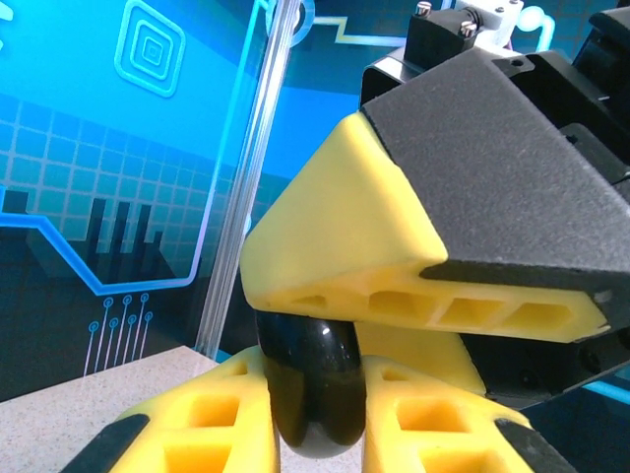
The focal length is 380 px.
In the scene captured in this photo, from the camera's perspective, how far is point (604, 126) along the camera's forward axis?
0.254ft

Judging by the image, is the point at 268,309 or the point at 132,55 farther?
the point at 132,55

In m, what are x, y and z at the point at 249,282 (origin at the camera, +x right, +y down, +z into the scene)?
(-0.012, 0.009, 0.073)

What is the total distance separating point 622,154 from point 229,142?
77.6cm

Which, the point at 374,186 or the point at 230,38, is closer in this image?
the point at 374,186

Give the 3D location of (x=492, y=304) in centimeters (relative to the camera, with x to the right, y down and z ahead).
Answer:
(2.9, 1.1, 6.2)

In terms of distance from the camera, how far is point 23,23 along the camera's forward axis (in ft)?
1.447

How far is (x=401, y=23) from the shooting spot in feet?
2.348

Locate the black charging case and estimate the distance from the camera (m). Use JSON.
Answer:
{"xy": [313, 404], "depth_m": 0.071}

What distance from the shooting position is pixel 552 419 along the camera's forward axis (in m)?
0.593

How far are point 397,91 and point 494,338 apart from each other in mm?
85

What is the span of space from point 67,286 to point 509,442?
64.7 centimetres

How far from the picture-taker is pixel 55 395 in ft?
1.839

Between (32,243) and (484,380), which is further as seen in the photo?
(32,243)

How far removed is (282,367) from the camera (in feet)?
0.240

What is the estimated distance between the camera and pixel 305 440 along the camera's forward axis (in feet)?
0.249

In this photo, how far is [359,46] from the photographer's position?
0.750 metres
